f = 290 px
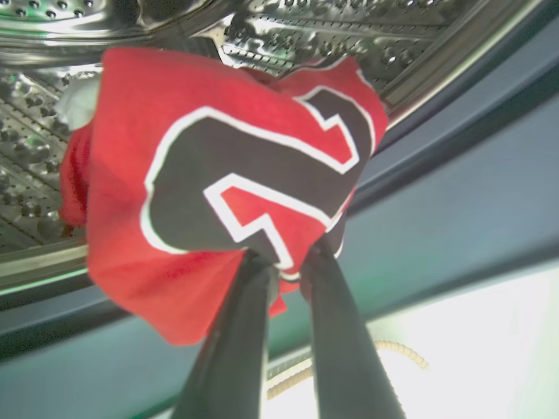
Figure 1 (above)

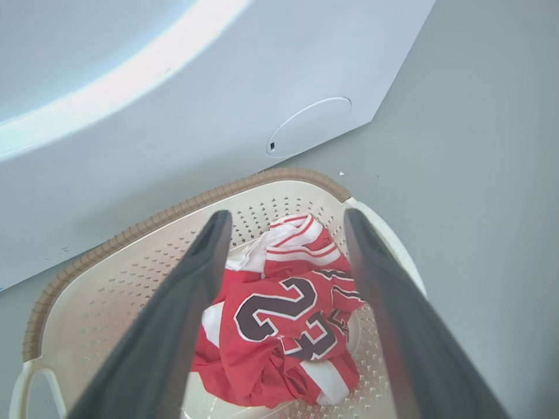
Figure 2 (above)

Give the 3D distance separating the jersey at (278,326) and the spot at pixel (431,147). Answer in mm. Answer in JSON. {"value_mm": 361}
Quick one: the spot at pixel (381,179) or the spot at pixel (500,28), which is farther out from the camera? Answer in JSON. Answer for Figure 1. {"value": "spot at pixel (381,179)"}
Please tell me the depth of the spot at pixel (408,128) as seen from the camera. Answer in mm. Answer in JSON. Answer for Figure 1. {"value_mm": 161}
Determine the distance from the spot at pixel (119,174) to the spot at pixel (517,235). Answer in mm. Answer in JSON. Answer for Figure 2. {"value_mm": 514}
